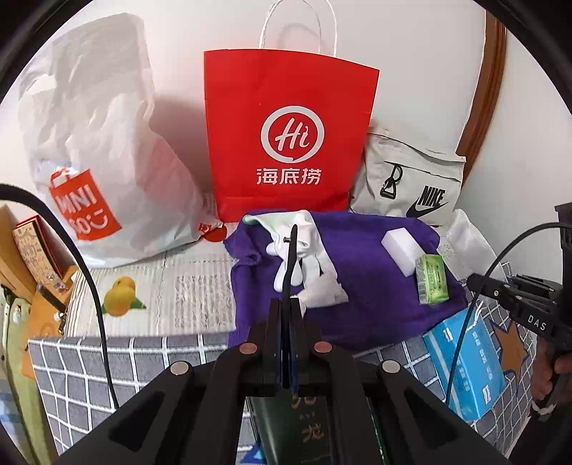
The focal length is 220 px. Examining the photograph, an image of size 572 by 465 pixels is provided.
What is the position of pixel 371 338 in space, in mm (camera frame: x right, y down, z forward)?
(100, 101, 216)

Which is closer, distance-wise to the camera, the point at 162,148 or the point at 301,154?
the point at 162,148

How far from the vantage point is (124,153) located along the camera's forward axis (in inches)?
6.26

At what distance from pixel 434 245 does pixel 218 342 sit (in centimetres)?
38.8

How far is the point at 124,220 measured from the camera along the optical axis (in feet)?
0.675

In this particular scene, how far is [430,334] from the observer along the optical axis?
235 mm

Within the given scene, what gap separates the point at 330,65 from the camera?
0.195m

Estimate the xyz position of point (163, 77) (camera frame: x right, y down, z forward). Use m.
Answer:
(-0.202, -0.290, 0.246)

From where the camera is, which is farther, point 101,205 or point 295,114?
point 295,114

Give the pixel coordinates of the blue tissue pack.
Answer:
[465,365]

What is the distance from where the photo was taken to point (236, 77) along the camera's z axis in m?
0.195

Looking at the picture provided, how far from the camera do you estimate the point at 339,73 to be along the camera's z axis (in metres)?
0.203

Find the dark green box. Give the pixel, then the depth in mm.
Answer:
[304, 429], 130 mm

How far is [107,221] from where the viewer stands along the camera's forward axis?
192 millimetres

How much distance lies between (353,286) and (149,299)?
0.282 metres

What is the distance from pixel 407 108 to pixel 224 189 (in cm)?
46.5

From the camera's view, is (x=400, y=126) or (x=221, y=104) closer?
(x=221, y=104)

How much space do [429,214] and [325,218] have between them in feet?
0.819

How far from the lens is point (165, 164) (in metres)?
0.229
